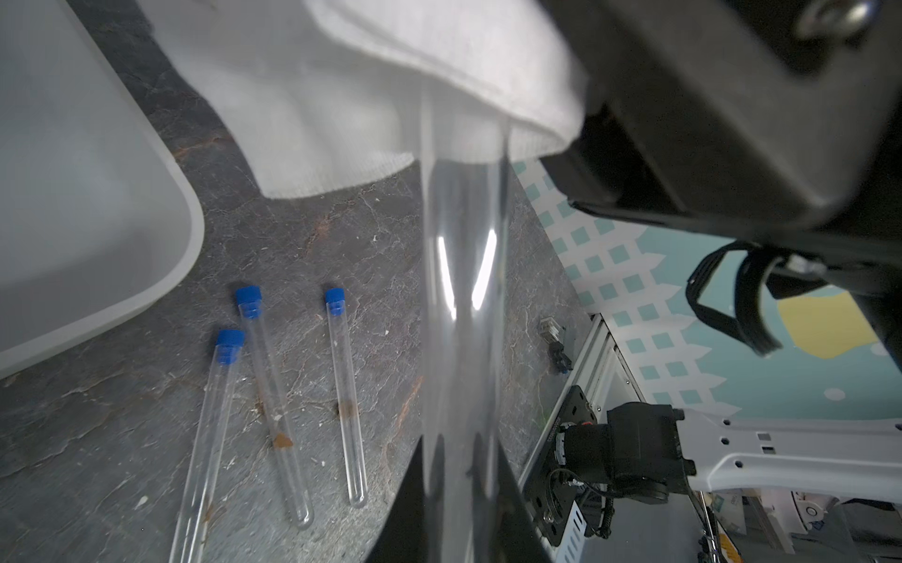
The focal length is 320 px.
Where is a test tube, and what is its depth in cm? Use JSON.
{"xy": [249, 296], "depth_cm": 23.1}
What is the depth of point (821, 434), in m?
0.274
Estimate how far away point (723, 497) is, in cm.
69.1
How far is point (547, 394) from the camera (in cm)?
44.9
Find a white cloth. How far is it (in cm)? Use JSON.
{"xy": [268, 49], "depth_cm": 5.1}
